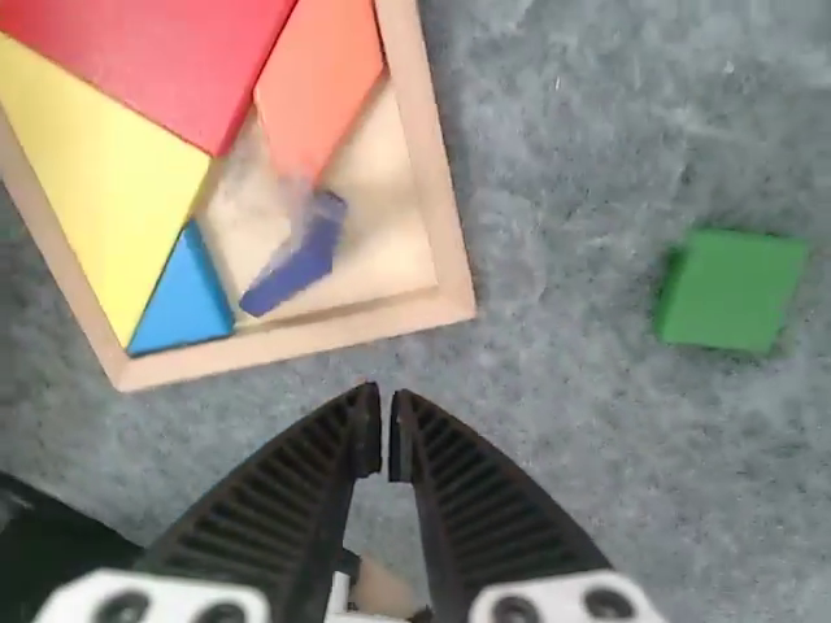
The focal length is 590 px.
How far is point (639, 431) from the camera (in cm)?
21.3
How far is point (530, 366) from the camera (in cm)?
20.2
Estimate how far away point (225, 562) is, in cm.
8.1
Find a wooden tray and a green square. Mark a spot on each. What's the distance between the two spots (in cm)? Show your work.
Wooden tray: at (431, 195), depth ≈ 17.3 cm
Green square: at (727, 290), depth ≈ 18.0 cm
Difference across the image ≈ 9.4 cm
Depth difference = 18.0 - 17.3 = 0.7 cm
Total distance = sqrt(difference across the image^2 + depth difference^2) = sqrt(9.4^2 + 0.7^2) = 9.4 cm
